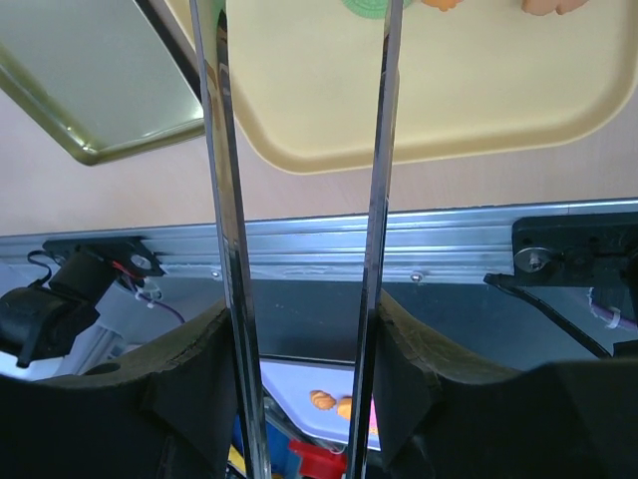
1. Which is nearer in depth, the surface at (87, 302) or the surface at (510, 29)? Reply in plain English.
The surface at (510, 29).
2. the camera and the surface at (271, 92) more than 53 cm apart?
No.
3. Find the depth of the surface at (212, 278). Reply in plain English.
Approximately 48.7 cm.
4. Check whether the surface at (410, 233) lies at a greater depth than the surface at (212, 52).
Yes.
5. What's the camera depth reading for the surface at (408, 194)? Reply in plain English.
Roughly 29.0 cm.
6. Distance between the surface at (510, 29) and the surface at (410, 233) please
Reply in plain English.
I'd say 16.6 cm.
